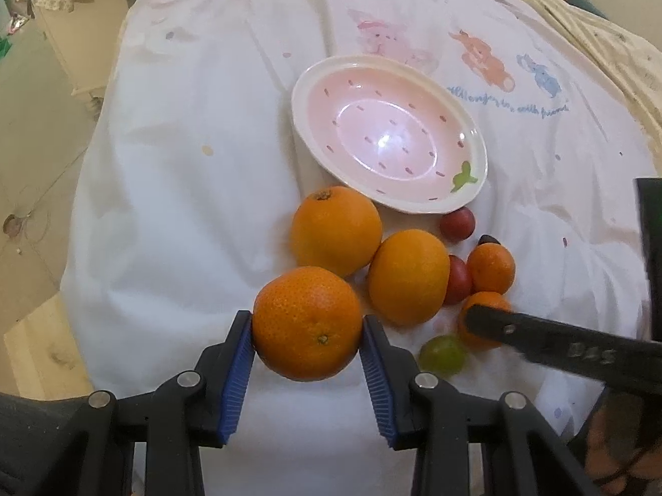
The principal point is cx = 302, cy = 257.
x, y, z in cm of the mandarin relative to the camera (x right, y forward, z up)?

(0.0, 10.3, -2.7)

